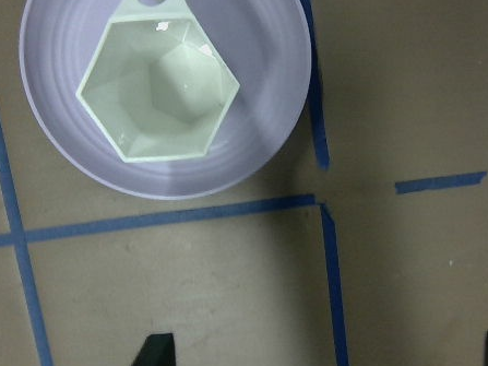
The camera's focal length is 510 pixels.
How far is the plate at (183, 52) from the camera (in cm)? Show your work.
Real size ≈ 19.8 cm
Opposite edges: (20, 52), (309, 52)
Size in pixels = 309 - 20 = 289 px
Distance from the camera = focal length × real size / size in pixels = 510 × 19.8 / 289 = 34.9 cm
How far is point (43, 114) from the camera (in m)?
0.355
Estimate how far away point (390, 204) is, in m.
0.404
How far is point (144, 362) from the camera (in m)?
0.125
